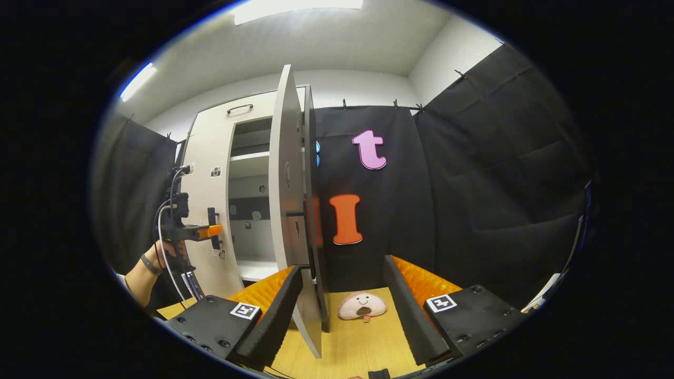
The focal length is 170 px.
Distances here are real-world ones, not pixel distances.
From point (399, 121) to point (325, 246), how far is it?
0.757 meters

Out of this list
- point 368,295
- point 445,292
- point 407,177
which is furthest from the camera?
point 407,177

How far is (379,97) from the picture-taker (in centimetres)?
116.9

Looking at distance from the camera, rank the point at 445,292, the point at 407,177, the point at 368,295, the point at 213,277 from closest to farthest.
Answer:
the point at 445,292, the point at 213,277, the point at 368,295, the point at 407,177

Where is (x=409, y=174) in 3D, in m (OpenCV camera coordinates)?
(0.317, -0.096, 0.699)

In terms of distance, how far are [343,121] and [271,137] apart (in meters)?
0.652

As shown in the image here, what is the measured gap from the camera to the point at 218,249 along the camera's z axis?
0.307 metres

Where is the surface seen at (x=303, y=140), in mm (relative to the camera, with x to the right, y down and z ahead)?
(-84, -145, 381)

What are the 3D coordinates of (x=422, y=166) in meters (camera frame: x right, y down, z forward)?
(0.388, -0.144, 0.703)

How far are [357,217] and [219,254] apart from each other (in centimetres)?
51.9

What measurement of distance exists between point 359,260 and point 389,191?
0.350 m

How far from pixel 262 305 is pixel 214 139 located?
1.543 ft

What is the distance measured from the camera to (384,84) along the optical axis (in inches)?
47.83

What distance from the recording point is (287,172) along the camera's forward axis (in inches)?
8.58

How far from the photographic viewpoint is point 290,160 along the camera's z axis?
0.791 ft

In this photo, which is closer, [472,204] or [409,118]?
[472,204]

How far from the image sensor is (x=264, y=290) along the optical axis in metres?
0.091

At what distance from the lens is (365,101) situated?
45.30 inches

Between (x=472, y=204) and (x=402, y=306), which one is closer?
(x=402, y=306)

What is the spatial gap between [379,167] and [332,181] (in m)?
0.217

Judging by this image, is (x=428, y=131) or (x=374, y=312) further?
(x=428, y=131)

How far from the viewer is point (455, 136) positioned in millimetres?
568

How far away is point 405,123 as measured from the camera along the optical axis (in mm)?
745
